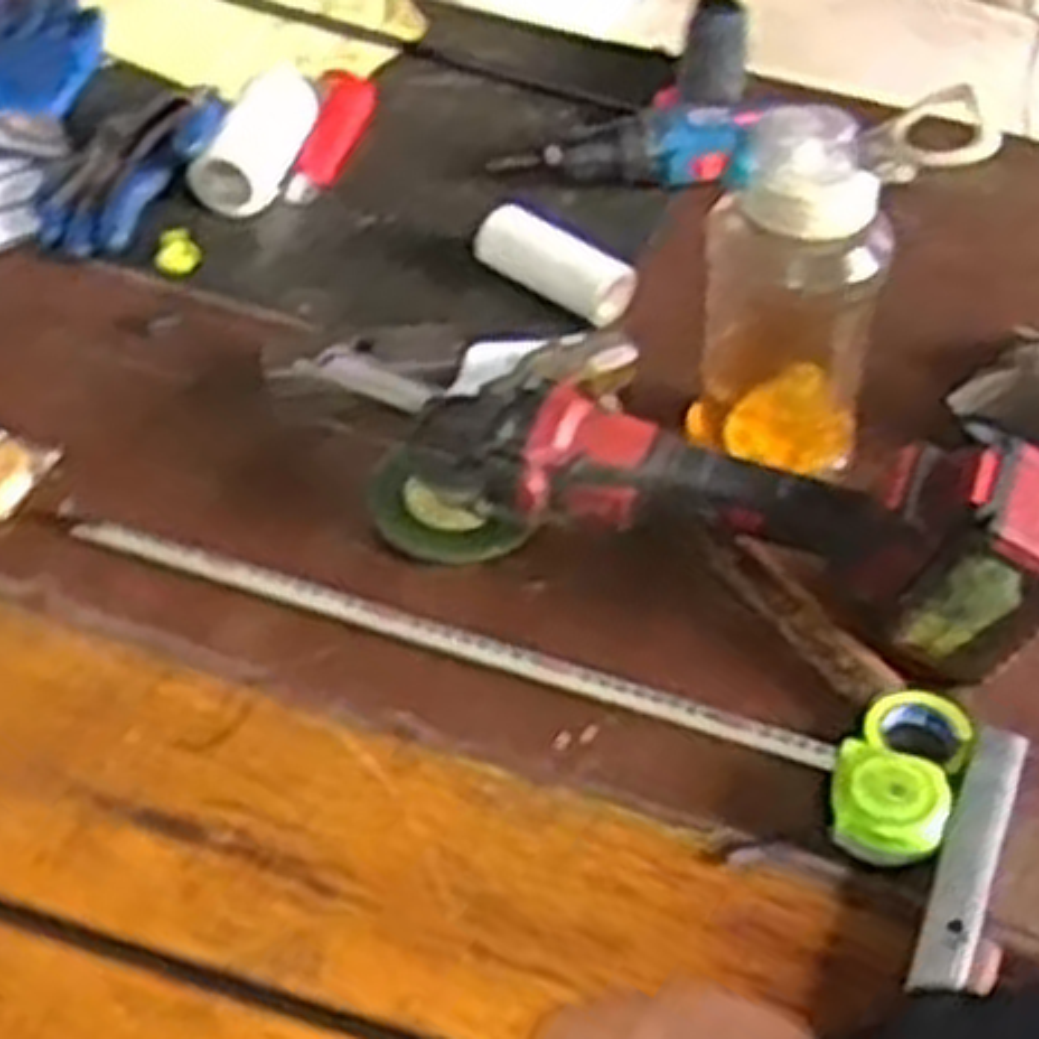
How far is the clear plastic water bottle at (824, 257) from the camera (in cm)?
96.8
